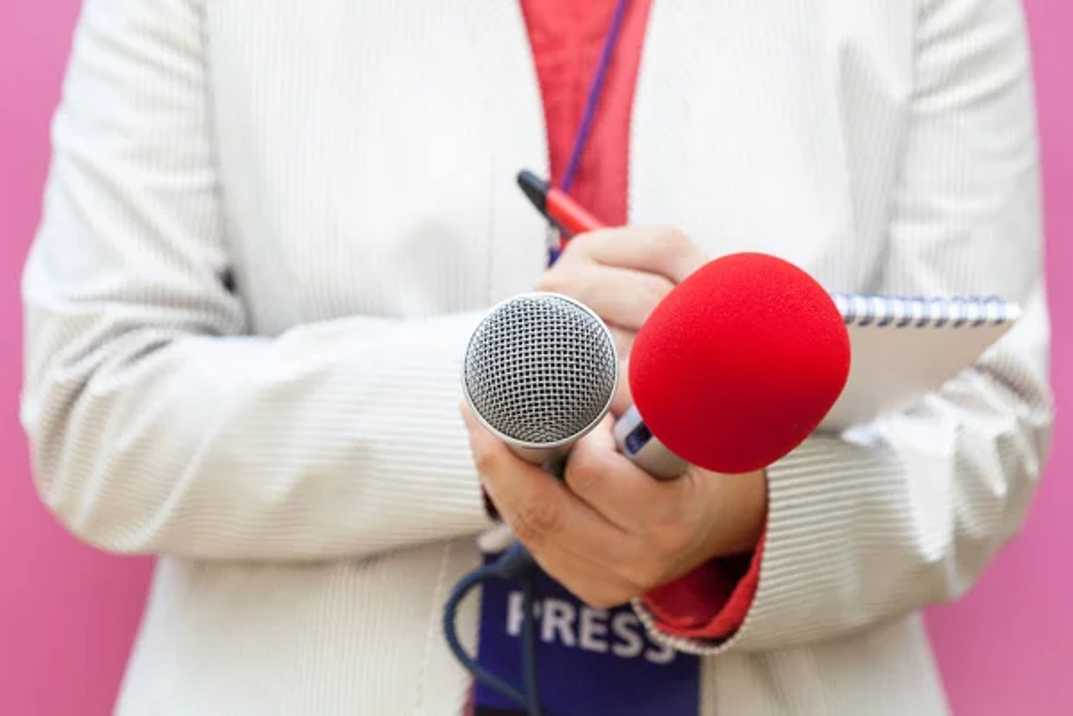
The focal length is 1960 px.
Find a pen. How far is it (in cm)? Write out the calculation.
Location: (557, 206)
Endpoints: (519, 176), (594, 230)
Size in pixels = sqrt((594 - 519)^2 + (230 - 176)^2) = 92 px
True size ≈ 4.2 cm
Distance = focal length * true size / size in pixels = 1960 * 4.2 / 92 = 89.5 cm
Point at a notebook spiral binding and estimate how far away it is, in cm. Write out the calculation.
Location: (921, 310)
Endpoints: (836, 305), (1009, 312)
Size in pixels = sqrt((1009 - 836)^2 + (312 - 305)^2) = 173 px
True size ≈ 6.5 cm
Distance = focal length * true size / size in pixels = 1960 * 6.5 / 173 = 73.6 cm
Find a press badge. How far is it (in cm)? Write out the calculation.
Location: (580, 657)
Endpoints: (480, 625), (700, 695)
Size in pixels = sqrt((700 - 480)^2 + (695 - 625)^2) = 231 px
True size ≈ 10.7 cm
Distance = focal length * true size / size in pixels = 1960 * 10.7 / 231 = 90.8 cm
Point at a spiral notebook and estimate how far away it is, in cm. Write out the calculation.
Location: (911, 348)
Endpoints: (819, 426), (1005, 301)
Size in pixels = sqrt((1005 - 819)^2 + (426 - 301)^2) = 224 px
True size ≈ 8.9 cm
Distance = focal length * true size / size in pixels = 1960 * 8.9 / 224 = 77.9 cm
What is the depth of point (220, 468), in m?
0.90
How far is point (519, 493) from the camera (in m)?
0.76
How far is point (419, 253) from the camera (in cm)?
94.6
